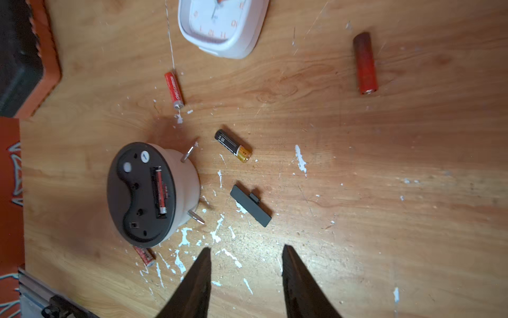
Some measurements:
If the two vertical halves of the frame changed places, would the red battery at (366, 69) be found to the left of the centre line?
yes
If tape were laid horizontally from the left edge of the picture, which would it reach using less tape, the red battery at (366, 69) or the white clock?
the white clock
